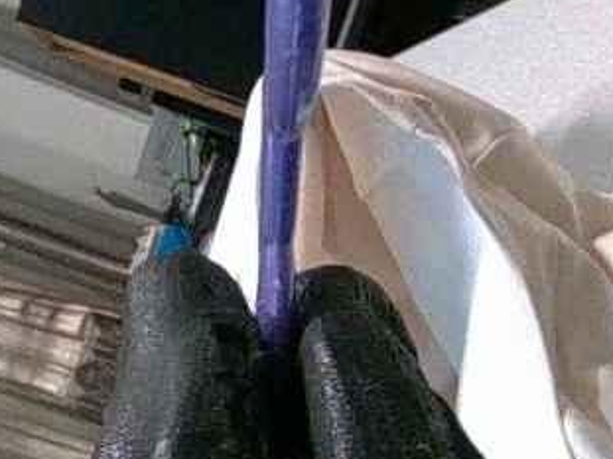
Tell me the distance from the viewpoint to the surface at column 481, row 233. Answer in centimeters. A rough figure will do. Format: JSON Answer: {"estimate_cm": 21}
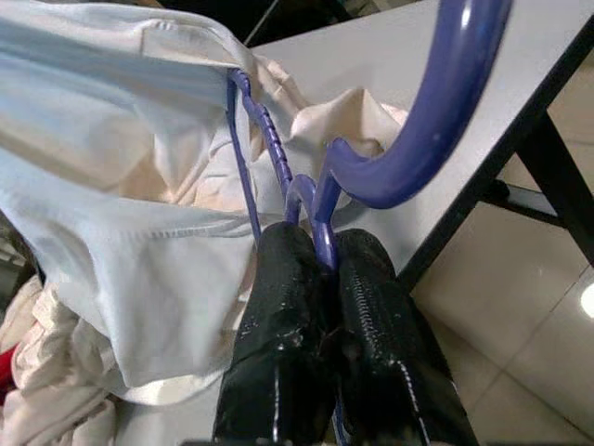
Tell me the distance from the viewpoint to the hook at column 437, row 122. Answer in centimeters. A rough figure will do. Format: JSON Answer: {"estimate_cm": 5}
